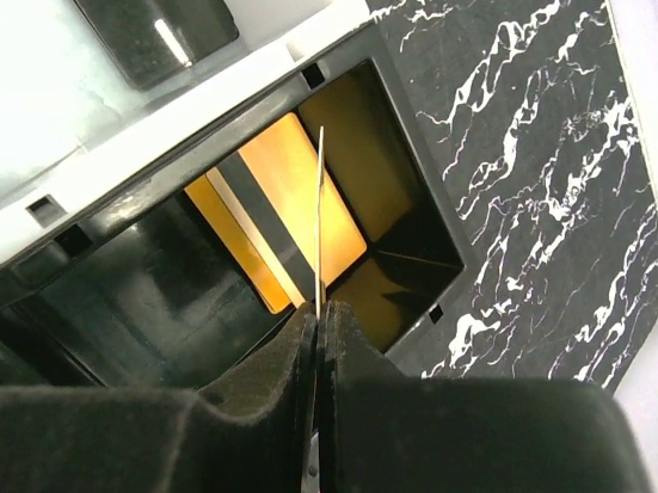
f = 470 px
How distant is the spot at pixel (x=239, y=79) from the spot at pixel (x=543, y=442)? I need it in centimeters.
Close to 14.0 cm.

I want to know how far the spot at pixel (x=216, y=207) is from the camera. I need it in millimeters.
Roughly 214 mm from the viewpoint.

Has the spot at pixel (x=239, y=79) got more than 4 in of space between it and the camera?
Yes

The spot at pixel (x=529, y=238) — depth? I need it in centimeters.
I'd say 36.8 cm.

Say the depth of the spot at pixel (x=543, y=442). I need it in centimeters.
It's 3.1 cm away.

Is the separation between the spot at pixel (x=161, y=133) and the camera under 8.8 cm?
No

